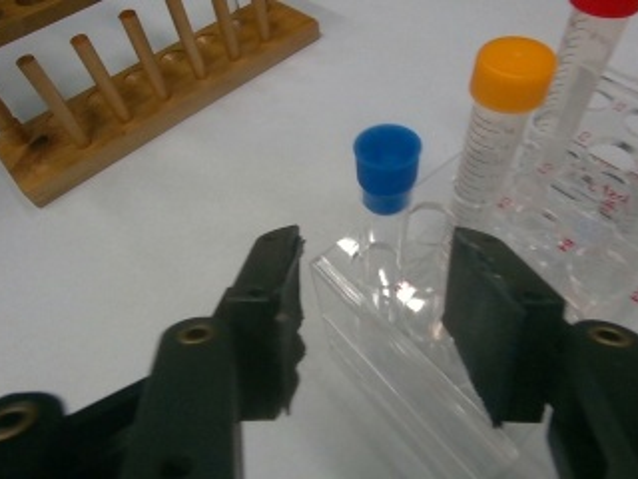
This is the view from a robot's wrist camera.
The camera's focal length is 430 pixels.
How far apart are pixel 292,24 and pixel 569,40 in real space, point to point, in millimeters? 244
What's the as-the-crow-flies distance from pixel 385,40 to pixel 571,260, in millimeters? 260
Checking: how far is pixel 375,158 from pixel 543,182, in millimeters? 85
